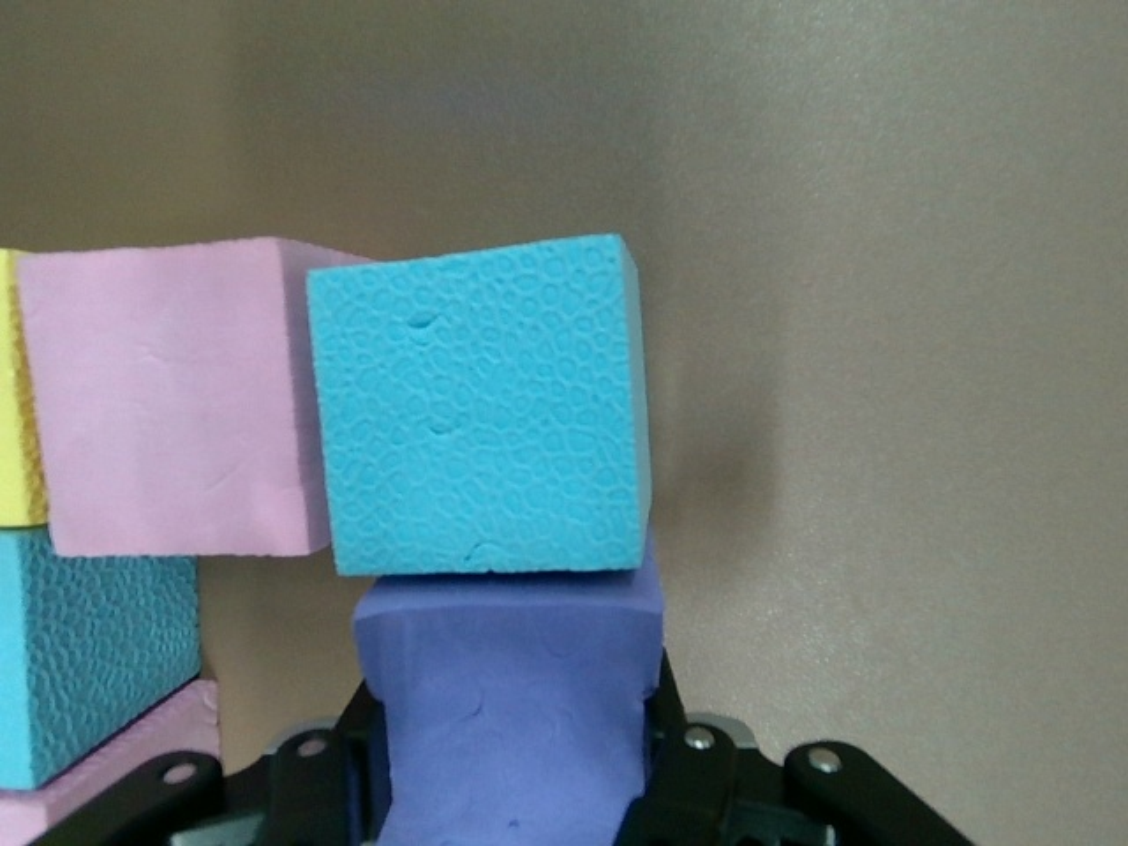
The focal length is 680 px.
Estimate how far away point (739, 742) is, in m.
0.120
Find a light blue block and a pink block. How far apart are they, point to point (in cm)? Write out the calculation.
Light blue block: pixel (483, 378), depth: about 12.2 cm
Pink block: pixel (170, 362), depth: about 13.3 cm
Difference in the image plane: about 6.3 cm
Depth difference = 13.3 - 12.2 = 1.1 cm
Total distance = sqrt(difference in the image plane^2 + depth difference^2) = sqrt(6.3^2 + 1.1^2) = 6.4 cm
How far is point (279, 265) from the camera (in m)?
0.127
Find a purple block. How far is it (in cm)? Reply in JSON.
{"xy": [515, 682], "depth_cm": 12.5}
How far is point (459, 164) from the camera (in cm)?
18.0
